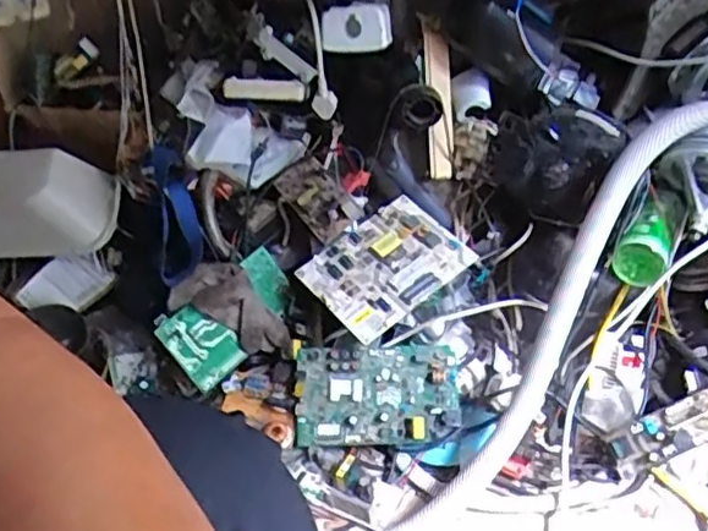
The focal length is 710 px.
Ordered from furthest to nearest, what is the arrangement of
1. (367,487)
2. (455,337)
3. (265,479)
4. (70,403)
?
1. (455,337)
2. (367,487)
3. (265,479)
4. (70,403)

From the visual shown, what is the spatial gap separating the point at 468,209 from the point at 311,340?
0.326 metres

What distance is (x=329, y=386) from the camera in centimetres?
93.9

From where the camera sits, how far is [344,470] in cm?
89.4

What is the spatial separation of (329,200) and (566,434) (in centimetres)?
45.1

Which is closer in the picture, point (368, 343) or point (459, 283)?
point (368, 343)

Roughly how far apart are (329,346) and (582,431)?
35.7 cm

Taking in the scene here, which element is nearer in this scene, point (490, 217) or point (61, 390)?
point (61, 390)

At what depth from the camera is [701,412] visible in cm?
86.5

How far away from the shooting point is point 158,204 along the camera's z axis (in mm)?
957

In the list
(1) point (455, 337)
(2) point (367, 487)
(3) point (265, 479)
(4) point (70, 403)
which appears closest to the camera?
(4) point (70, 403)

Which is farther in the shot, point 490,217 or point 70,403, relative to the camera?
point 490,217

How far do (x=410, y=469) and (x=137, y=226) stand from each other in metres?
0.528

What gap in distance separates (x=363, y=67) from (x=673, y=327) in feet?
1.845

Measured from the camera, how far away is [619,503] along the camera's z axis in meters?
0.880

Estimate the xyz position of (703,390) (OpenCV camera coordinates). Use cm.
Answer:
(44.0, 15.8, 88.0)

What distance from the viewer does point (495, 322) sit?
3.476ft

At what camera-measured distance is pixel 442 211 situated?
106.5 centimetres

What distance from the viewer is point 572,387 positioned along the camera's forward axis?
0.983 metres

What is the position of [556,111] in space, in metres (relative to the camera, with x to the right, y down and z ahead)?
(0.289, -0.219, 1.007)

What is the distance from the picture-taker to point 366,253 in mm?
961

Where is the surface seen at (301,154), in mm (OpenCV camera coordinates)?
(-76, -161, 1043)

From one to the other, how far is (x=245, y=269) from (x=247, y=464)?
670 mm
